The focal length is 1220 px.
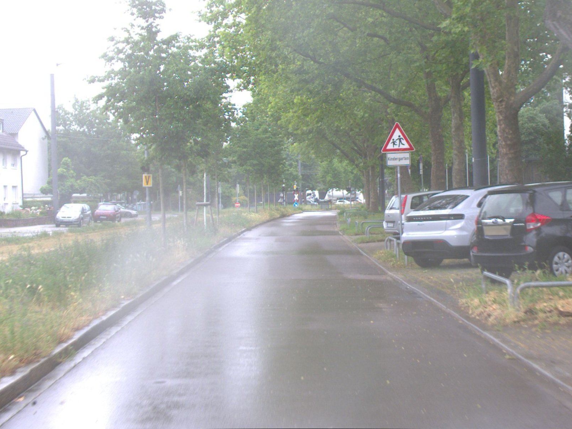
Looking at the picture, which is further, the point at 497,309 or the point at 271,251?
the point at 271,251

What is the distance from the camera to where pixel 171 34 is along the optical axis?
31615mm

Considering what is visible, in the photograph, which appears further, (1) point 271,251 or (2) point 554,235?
(1) point 271,251

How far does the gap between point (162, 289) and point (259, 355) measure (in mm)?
7556

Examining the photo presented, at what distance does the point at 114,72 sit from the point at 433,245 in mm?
11047

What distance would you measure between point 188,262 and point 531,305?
13.6m

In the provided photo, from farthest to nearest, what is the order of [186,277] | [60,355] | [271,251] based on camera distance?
[271,251], [186,277], [60,355]

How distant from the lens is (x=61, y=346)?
11391 mm

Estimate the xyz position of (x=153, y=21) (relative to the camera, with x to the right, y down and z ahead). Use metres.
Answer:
(-3.39, -4.91, 31.47)

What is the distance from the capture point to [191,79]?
3126 centimetres

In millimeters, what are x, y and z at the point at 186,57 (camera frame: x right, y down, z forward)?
(-2615, -4095, 32263)

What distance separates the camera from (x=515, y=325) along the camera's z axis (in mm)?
13808

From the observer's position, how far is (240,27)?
4666 cm

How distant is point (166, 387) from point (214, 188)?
120 ft

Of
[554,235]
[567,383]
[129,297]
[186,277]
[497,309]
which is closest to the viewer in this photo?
[567,383]

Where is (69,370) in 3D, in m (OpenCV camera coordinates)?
(-1.96, 1.41, 11.14)

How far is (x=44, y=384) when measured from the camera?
10196mm

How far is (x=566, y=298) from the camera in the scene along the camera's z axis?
15.3m

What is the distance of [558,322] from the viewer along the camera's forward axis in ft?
44.8

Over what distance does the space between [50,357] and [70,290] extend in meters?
4.64

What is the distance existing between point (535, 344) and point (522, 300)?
1.78m

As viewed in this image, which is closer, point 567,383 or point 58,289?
point 567,383

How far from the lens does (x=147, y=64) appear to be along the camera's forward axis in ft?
104
